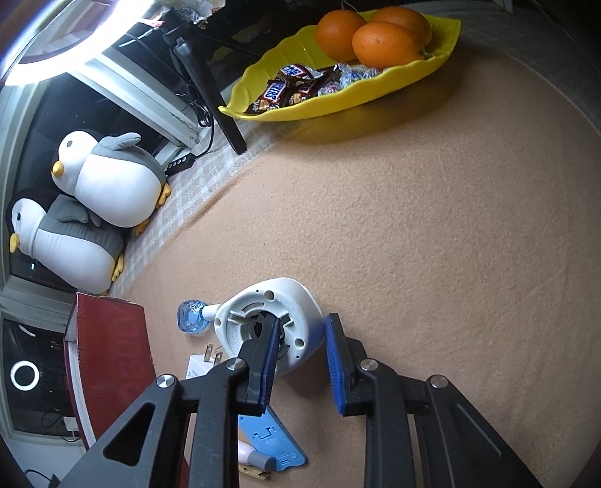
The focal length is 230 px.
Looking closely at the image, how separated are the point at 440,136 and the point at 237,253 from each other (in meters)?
0.204

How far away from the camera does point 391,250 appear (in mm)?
145

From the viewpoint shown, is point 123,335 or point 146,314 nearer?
point 123,335

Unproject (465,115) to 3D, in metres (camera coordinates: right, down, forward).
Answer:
(0.146, -0.130, 0.137)

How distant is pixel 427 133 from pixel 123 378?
388 millimetres

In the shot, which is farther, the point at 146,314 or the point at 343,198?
the point at 146,314

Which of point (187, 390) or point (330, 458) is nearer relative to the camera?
point (187, 390)

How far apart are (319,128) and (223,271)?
16.7 centimetres

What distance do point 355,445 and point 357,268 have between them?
12.5cm

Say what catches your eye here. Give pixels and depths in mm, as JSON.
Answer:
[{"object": "white plug", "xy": [200, 366], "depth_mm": 163}, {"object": "small tube", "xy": [255, 455], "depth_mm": 129}, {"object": "yellow dish", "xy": [375, 86], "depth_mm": 132}, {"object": "small blue-tipped bottle", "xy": [191, 317], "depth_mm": 193}]

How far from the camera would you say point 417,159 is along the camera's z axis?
0.494 feet

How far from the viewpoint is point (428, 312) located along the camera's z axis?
0.125 metres

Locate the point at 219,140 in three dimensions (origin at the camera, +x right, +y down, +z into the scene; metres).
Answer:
(-0.116, -0.169, 0.280)

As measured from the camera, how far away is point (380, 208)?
0.509 feet

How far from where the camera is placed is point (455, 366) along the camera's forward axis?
108mm

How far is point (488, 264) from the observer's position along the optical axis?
0.113 meters

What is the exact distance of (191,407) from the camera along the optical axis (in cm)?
6.2

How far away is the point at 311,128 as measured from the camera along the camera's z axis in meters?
0.206
